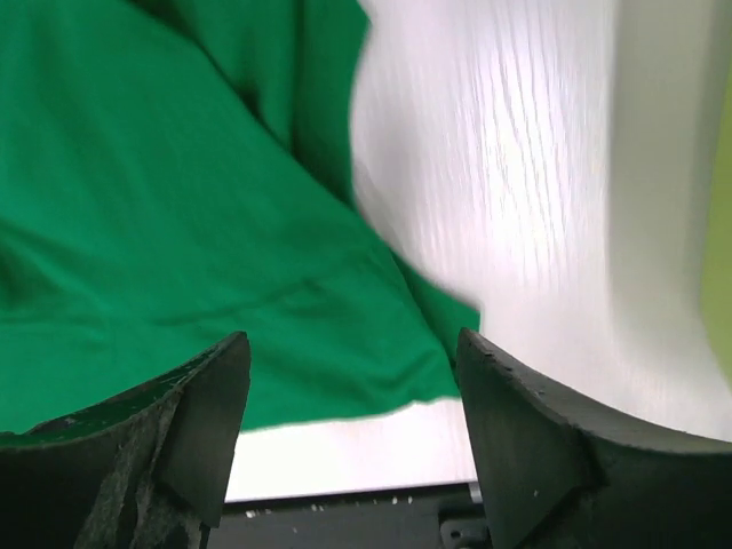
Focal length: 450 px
What is the distance between the camera and the tub near column 725, row 252 (cm)? Roughly is fine. Just the number.
=> 20
For this image, determine the depth of the spot at column 372, row 501. Measure in cm. Roughly is fine. Just the number.
=> 29
Give me the depth of the spot at column 269, row 243. Measure in cm. Roughly is fine. Just the number.
=> 22
